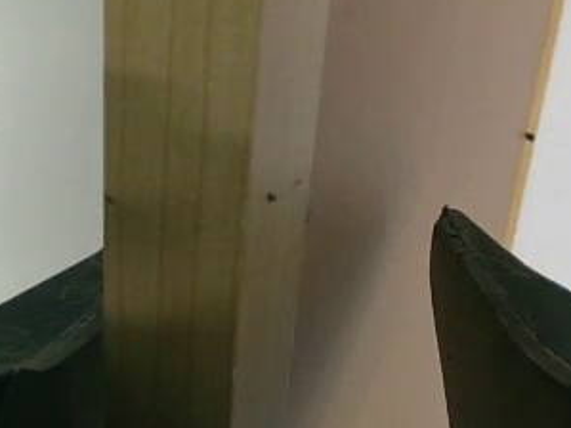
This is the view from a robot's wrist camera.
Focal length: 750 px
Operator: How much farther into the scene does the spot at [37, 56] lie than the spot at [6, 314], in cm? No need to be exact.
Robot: 23 cm
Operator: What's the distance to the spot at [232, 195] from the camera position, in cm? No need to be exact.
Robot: 7 cm
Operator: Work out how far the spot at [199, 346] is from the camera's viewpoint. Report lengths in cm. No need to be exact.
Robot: 8 cm
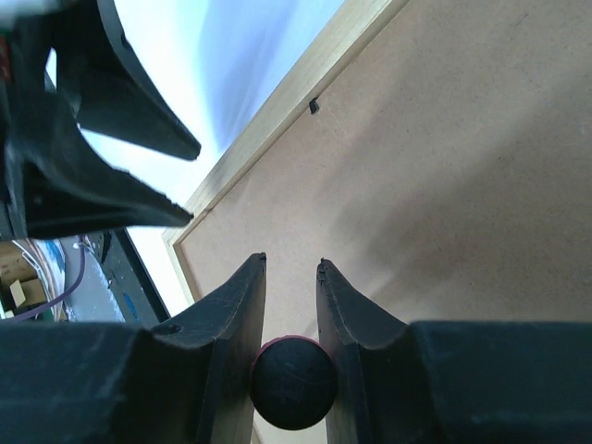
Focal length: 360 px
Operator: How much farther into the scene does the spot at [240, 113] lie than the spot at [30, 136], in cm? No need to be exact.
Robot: 11 cm
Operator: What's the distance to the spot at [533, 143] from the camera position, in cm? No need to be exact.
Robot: 11 cm
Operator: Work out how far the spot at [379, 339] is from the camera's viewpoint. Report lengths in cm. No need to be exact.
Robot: 3 cm
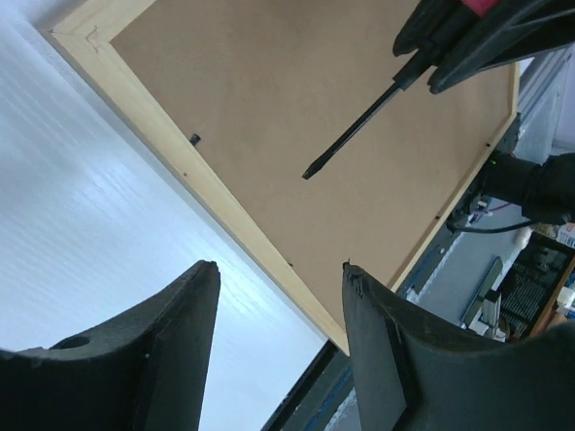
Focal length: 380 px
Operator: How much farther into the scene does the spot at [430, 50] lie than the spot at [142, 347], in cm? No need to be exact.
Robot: 10 cm
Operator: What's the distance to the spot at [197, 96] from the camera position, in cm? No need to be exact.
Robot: 19 cm
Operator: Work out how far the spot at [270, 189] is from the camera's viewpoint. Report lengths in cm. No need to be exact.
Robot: 26 cm
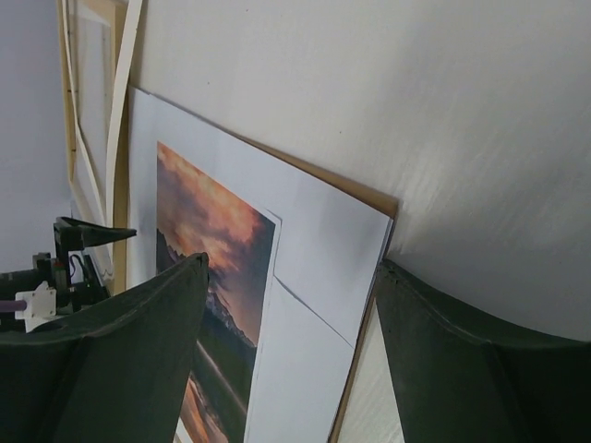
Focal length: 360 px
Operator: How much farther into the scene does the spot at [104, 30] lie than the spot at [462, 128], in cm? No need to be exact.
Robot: 34 cm
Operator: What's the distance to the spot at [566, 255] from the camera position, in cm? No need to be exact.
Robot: 10 cm
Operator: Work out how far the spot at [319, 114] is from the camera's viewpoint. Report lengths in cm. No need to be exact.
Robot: 17 cm
